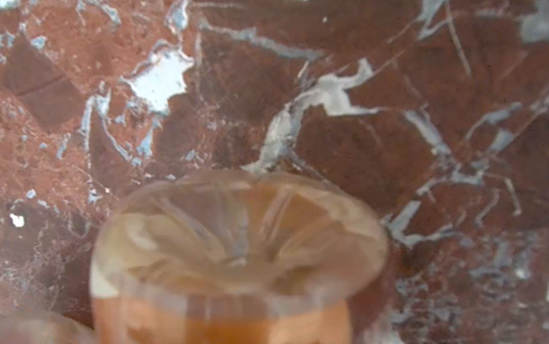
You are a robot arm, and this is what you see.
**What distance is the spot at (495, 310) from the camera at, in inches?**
That's 4.2 inches.

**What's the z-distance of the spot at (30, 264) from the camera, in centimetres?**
It's roughly 14.5 centimetres from the lens.

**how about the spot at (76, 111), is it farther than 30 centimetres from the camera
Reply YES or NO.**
NO.

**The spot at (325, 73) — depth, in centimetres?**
Its depth is about 10.9 centimetres.

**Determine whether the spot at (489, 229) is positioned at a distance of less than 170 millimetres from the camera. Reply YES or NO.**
YES.

